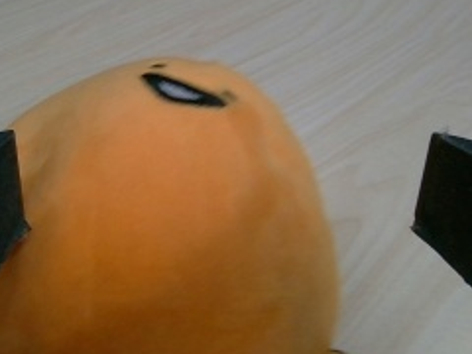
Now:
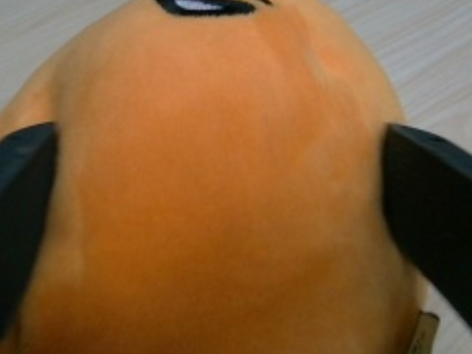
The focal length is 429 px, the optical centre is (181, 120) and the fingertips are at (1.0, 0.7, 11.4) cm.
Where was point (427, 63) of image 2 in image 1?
[328, 119]
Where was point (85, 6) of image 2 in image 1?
[24, 54]
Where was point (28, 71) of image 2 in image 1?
out of view
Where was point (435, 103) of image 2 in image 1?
[333, 155]
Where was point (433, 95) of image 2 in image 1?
[332, 148]
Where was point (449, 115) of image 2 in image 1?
[343, 165]
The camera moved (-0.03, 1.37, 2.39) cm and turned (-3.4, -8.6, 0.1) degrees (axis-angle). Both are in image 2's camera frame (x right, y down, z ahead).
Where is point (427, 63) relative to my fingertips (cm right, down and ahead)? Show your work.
Same point in image 1: (328, 119)
Lens distortion: small
Corrected for the turn = (328, 119) rotated by (3.4, 8.6, -0.1) degrees = (405, 92)
Shift in y = 92 - 63 = 29 px
Pixels from centre = 92 - 120 = -28 px
Depth = (focal length · move down - pixels from centre · move ahead) / shift = (429 · 1.37 - (-28) · 2.39) / 29 = (587.73 - (-66.92)) / 29 = 654.65 / 29 = 22.6 cm
Right of the camera = (x - centre x) · depth / focal length = (427 - 181) · 22.6 / 429 = 13.0 cm
Down from the camera = (y - centre y) · depth / focal length = (63 - 120) · 22.6 / 429 = -3.0 cm
Offset = (right, down, depth) - fingertips = (13.0, -3.0, 22.6) - (1.0, 0.7, 11.4) = (12.0, -3.7, 11.2) cm
Between the fingers? no
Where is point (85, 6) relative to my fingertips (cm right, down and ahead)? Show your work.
Same point in image 1: (24, 54)
Lens distortion: small
Corrected for the turn = (24, 54) rotated by (3.4, 8.6, -0.1) degrees = (92, 31)
Shift in y = 31 - 6 = 25 px
Pixels from centre = 31 - 120 = -89 px
Depth = (focal length · move down - pixels from centre · move ahead) / shift = (429 · 1.37 - (-89) · 2.39) / 25 = (587.73 - (-212.71)) / 25 = 800.44 / 25 = 32.0 cm
Right of the camera = (x - centre x) · depth / focal length = (85 - 181) · 32.0 / 429 = -7.2 cm
Down from the camera = (y - centre y) · depth / focal length = (6 - 120) · 32.0 / 429 = -8.5 cm
Offset = (right, down, depth) - fingertips = (-7.2, -8.5, 32.0) - (1.0, 0.7, 11.4) = (-8.2, -9.2, 20.6) cm
Between the fingers? no
